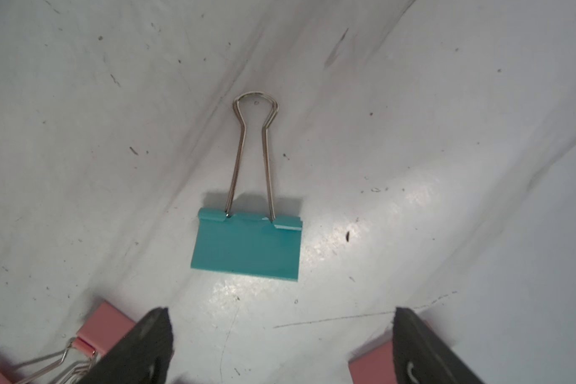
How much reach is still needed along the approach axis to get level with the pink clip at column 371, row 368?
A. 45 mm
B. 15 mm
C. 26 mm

C.

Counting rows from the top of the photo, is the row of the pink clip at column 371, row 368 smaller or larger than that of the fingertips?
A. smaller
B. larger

B.

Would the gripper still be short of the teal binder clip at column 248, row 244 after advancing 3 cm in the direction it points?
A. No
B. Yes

B.

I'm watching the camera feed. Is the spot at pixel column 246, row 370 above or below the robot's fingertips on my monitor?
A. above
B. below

B.

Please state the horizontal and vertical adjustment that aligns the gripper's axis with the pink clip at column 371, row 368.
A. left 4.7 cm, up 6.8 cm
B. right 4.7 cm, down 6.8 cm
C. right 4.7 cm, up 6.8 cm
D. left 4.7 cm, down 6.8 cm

B.

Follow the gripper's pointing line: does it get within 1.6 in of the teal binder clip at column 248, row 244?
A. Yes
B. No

A.

